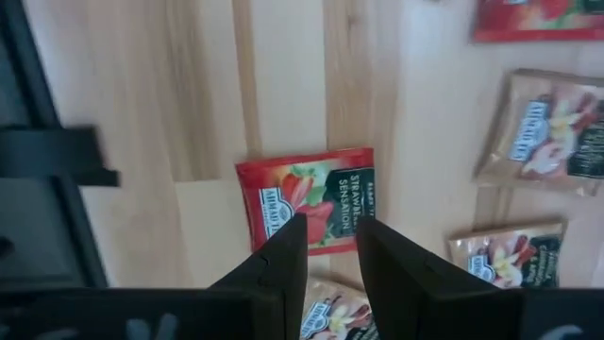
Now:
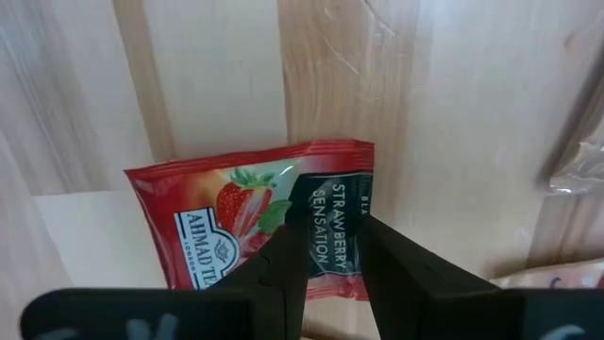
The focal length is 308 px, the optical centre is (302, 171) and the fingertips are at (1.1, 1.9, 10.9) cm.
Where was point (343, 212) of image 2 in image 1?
[358, 193]
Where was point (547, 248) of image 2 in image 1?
[484, 220]
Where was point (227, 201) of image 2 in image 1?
[288, 184]
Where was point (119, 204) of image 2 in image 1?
[224, 187]
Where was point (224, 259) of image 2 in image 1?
[284, 218]
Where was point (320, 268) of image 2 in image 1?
[343, 232]
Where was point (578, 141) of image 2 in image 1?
[491, 152]
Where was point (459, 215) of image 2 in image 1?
[427, 197]
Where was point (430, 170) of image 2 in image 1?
[409, 168]
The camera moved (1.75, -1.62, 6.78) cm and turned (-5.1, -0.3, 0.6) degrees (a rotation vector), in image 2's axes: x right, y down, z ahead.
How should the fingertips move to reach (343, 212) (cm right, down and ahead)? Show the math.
In image 1: (358, 193)
Lens distortion: small
With the camera's turn undone = (358, 193) rotated by (5.1, 0.3, -0.6) degrees = (360, 165)
Parallax in y = 165 − 212 = -47 px
Pixels from centre = 165 − 171 = -6 px
Depth = (focal length × move down − pixels from centre × move ahead) / parallax = (308 × (-1.62) − (-6) × 6.78) / (-47) = (-498.96 − (-40.68)) / (-47) = -458.28 / (-47) = 9.8 cm
Right of the camera = (x − centre x) × depth / focal length = (343 − 302) × 9.8 / 308 = 1.3 cm
Down from the camera = (y − centre y) × depth / focal length = (212 − 171) × 9.8 / 308 = 1.3 cm
From the fingertips = (right, down, depth) − fingertips = (1.3, 1.3, 9.8) − (1.1, 1.9, 10.9) = (0.2, -0.6, -1.1) cm
If I closed now, would that point be between the fingertips? yes
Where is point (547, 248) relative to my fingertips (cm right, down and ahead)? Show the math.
In image 1: (484, 220)
Lens distortion: small
With the camera's turn undone = (484, 220) rotated by (5.1, 0.3, -0.6) degrees = (485, 190)
Parallax in x = 485 − 547 = -62 px
Pixels from centre = 485 − 302 = 183 px
Depth = (focal length × move right − pixels from centre × move ahead) / parallax = (308 × 1.75 − 183 × 6.78) / (-62) = (539 − 1240.74) / (-62) = -701.74 / (-62) = 11.3 cm
Right of the camera = (x − centre x) × depth / focal length = (547 − 302) × 11.3 / 308 = 9.0 cm
Down from the camera = (y − centre y) × depth / focal length = (248 − 171) × 11.3 / 308 = 2.8 cm
From the fingertips = (right, down, depth) − fingertips = (9.0, 2.8, 11.3) − (1.1, 1.9, 10.9) = (7.9, 0.9, 0.4) cm
If I closed now, would that point be between the fingertips? no
